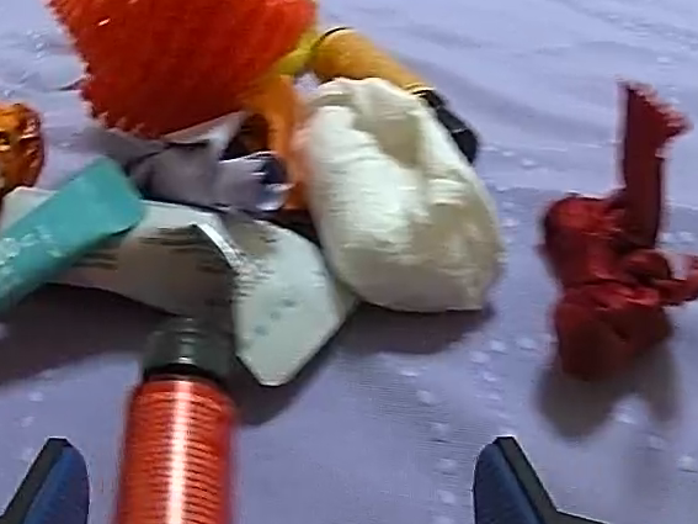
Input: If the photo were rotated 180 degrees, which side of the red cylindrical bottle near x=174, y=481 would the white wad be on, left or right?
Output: left
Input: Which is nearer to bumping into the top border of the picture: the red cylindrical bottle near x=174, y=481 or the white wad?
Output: the white wad
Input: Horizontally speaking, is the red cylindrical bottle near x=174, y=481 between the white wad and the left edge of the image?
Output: yes
